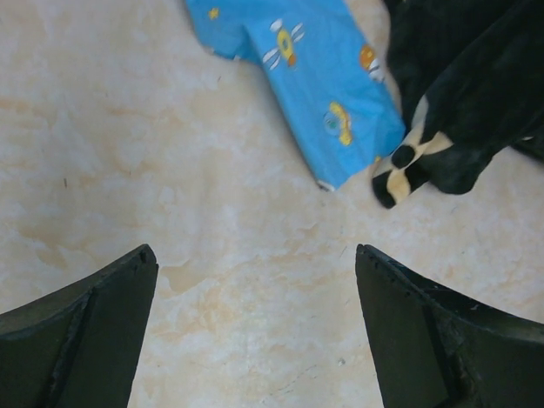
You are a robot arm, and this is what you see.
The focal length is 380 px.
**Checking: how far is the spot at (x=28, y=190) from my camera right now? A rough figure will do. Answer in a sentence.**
From the lens, the spot at (x=28, y=190) is about 31 cm away.

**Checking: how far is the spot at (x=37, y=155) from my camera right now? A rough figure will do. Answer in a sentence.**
From the lens, the spot at (x=37, y=155) is about 32 cm away.

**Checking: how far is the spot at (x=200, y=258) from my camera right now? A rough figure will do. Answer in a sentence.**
From the lens, the spot at (x=200, y=258) is about 36 cm away.

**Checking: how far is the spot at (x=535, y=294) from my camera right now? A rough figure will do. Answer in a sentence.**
From the lens, the spot at (x=535, y=294) is about 57 cm away.

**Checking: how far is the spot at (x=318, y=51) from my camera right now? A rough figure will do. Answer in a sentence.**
From the lens, the spot at (x=318, y=51) is about 43 cm away.

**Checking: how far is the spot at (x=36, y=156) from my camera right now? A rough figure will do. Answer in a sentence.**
From the lens, the spot at (x=36, y=156) is about 31 cm away.

